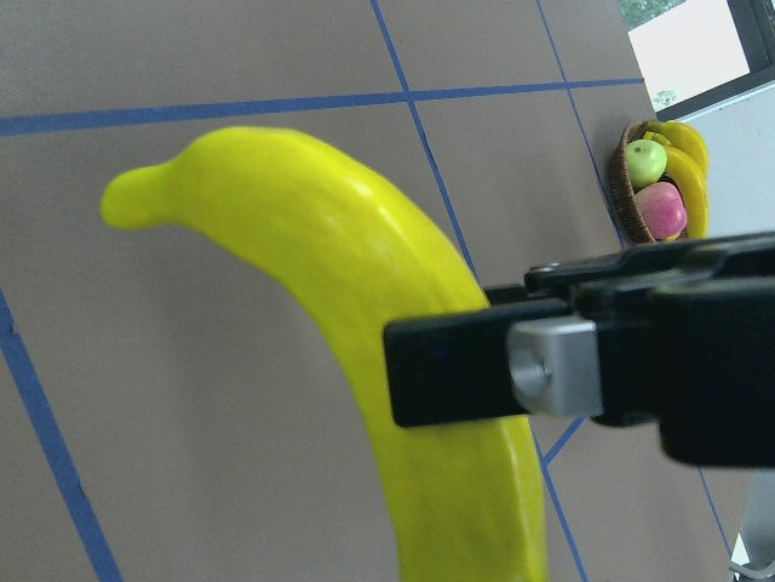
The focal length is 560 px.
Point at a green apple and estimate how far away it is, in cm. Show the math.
Location: (647, 157)
Edges: (646, 140), (646, 184)
Size in the image = 184 − 140 = 44 px
Physical size ≈ 6.9 cm
Depth = focal length × physical size ÷ size in the image = 560 × 6.9 ÷ 44 = 87.8 cm
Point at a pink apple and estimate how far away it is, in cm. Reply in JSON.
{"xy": [660, 205], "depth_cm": 82.9}
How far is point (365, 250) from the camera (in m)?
0.118
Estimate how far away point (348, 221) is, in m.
0.119
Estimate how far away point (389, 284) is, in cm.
11.7
